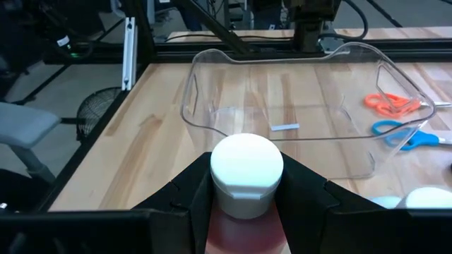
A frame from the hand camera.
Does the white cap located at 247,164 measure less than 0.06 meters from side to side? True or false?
true
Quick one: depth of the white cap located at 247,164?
approximately 0.089 meters
